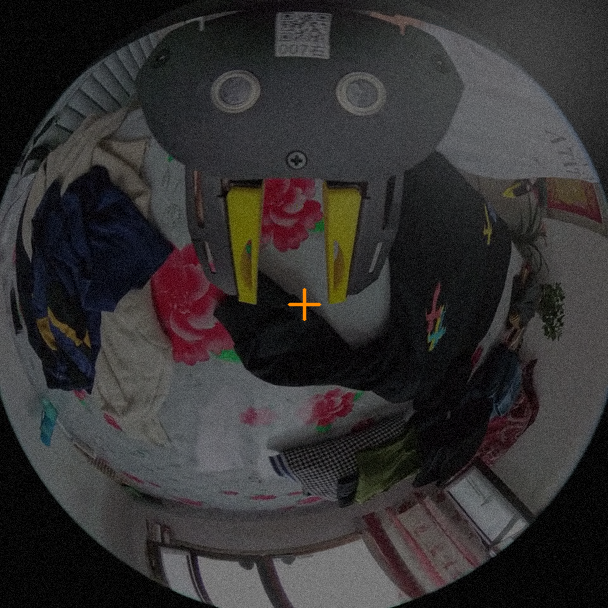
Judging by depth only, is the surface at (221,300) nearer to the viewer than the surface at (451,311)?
Yep
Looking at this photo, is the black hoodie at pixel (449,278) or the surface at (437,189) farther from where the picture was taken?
The black hoodie at pixel (449,278), I'd say.
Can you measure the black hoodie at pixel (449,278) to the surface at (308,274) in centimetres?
Looks like 36.8 centimetres.
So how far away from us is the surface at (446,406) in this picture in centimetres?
The depth is 49.9 centimetres.
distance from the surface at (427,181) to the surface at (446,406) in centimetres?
They're about 77.8 centimetres apart.
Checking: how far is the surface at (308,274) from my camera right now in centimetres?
29.9 centimetres or so.
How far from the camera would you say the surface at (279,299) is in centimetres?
Somewhere near 26.7 centimetres.
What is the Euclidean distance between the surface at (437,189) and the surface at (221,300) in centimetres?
Around 49.8 centimetres.
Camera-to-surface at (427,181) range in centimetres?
Somewhere near 28.0 centimetres.
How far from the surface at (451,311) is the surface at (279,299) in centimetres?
Straight line: 48.3 centimetres.
